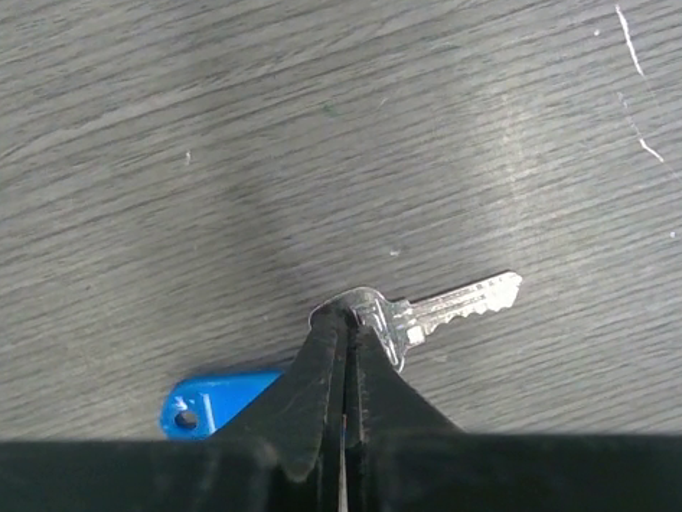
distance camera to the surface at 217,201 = 0.15m
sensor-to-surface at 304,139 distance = 0.14m
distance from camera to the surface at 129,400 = 0.16m
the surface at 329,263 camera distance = 0.15m
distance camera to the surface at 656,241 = 0.15m
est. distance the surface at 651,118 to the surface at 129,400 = 0.14m
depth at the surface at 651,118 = 0.15m
